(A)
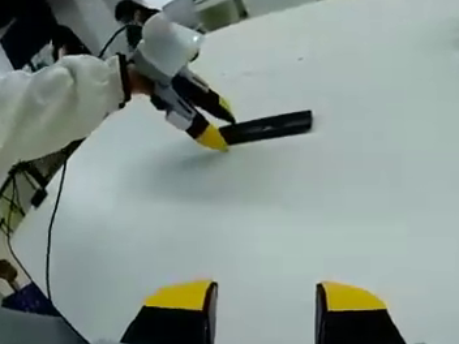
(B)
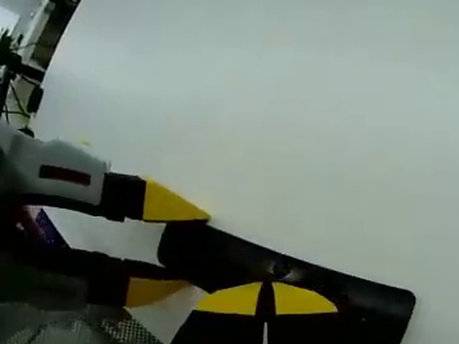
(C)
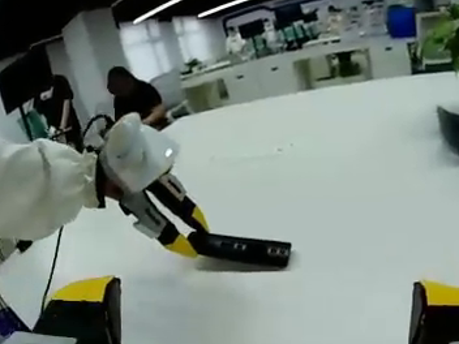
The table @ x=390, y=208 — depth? Approx. 0.346 metres.
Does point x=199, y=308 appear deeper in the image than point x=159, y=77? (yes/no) No.
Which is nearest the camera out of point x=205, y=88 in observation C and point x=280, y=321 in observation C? Point x=280, y=321 in observation C.
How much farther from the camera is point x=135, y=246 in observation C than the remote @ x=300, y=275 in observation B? 0.353 metres.
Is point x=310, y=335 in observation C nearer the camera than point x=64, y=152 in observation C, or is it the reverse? Point x=310, y=335 in observation C.
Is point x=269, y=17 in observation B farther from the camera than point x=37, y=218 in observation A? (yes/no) No.
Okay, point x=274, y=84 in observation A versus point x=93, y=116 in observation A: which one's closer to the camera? Point x=93, y=116 in observation A.
